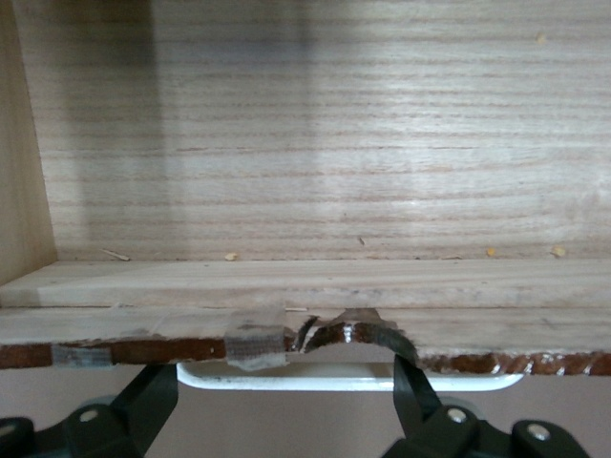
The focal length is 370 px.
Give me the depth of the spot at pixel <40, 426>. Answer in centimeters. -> about 33.1 cm
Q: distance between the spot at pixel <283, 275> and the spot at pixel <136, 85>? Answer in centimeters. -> about 11.3 cm
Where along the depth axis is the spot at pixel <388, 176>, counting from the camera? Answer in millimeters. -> about 179 mm
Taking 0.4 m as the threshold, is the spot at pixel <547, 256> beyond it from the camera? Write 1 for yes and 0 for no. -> 0
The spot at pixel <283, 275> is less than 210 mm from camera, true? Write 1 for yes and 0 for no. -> 1
